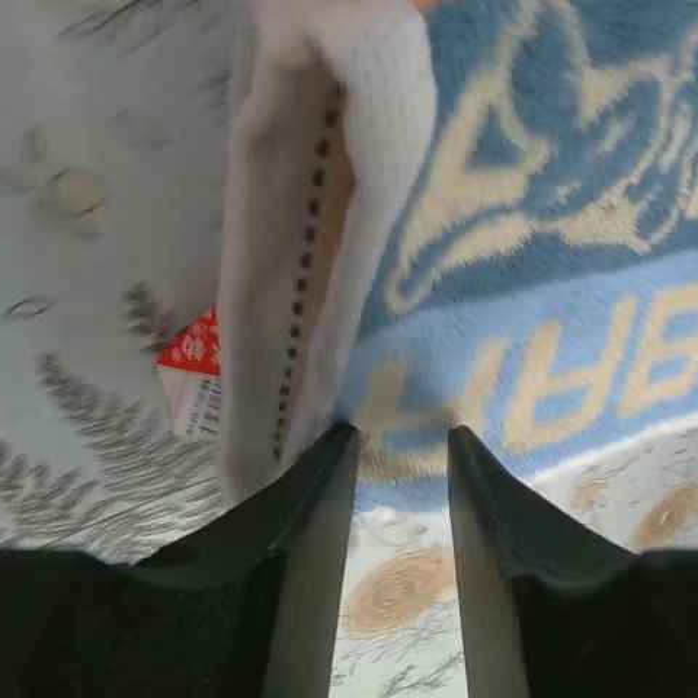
What side-to-side motion aligns the claw with the tag?
[a] 4.1 cm right
[b] 4.1 cm left
b
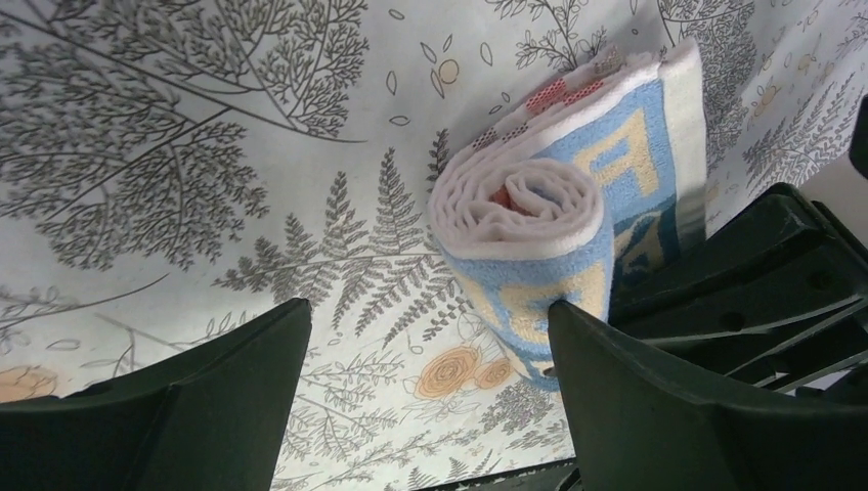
What side-to-side motion aligns the claw with the towel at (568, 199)?
[a] 4.4 cm right
[b] 4.4 cm left
a
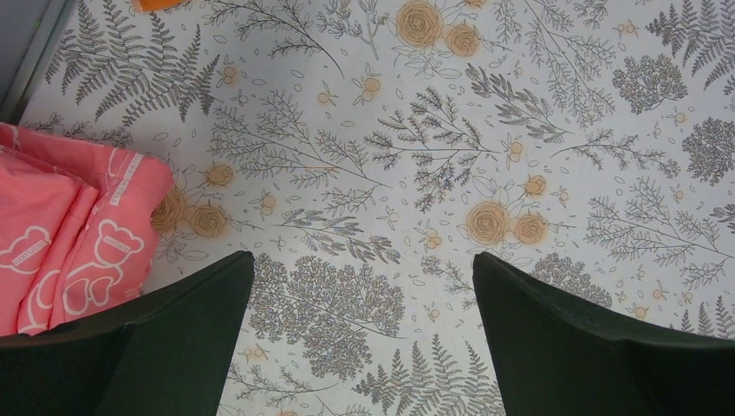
What side-to-side motion aligns the claw with the cloth at (82, 188)?
[a] 18.8 cm right
[b] 18.8 cm left
b
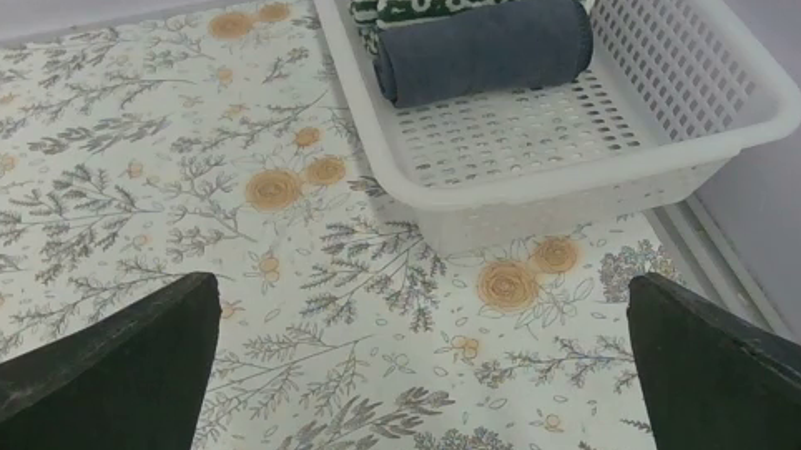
What side-to-side motion aligns the claw with the towel at (514, 45)?
[a] 6.5 cm left
[b] 6.5 cm right
b
